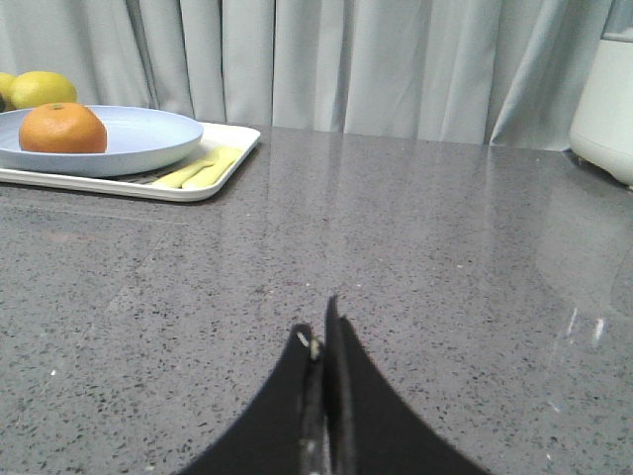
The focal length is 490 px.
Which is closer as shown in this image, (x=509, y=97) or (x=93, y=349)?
(x=93, y=349)

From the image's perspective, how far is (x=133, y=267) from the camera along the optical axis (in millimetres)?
324

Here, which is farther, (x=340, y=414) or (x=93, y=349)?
(x=93, y=349)

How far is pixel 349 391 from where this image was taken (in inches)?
3.24

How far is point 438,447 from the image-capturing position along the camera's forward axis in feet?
0.217

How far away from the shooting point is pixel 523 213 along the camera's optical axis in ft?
1.586

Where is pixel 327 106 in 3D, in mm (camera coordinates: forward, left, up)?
(747, -22, 183)

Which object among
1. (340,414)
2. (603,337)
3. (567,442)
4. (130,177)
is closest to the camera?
(340,414)

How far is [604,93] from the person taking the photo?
591 mm

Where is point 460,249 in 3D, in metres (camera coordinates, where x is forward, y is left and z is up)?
(0.391, -0.118, -0.019)

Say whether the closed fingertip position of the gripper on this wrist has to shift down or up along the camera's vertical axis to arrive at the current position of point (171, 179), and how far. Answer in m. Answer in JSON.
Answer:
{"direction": "up", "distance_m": 0.075}

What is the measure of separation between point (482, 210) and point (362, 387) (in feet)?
1.408

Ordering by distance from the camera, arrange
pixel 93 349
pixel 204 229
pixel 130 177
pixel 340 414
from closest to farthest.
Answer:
pixel 340 414
pixel 93 349
pixel 204 229
pixel 130 177

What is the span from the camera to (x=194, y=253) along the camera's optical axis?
0.349 m

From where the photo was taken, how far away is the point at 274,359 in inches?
9.90

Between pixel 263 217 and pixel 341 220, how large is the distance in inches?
2.72

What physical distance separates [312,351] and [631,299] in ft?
1.082

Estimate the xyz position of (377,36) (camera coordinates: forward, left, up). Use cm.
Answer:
(69.1, -9.0, 26.8)

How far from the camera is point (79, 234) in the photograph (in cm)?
36.1

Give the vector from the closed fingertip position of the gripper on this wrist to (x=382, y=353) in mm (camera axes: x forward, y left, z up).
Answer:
(147, -34, -37)

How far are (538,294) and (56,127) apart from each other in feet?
1.349

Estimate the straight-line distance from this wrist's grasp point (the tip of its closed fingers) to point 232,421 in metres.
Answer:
0.116

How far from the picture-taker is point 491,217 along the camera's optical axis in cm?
46.5

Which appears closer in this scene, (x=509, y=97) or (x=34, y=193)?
(x=34, y=193)

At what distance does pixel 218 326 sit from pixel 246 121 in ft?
1.767

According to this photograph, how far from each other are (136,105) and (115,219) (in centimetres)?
42.7

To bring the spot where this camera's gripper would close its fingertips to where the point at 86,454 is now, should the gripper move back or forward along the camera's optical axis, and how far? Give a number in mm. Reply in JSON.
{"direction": "forward", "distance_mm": 76}
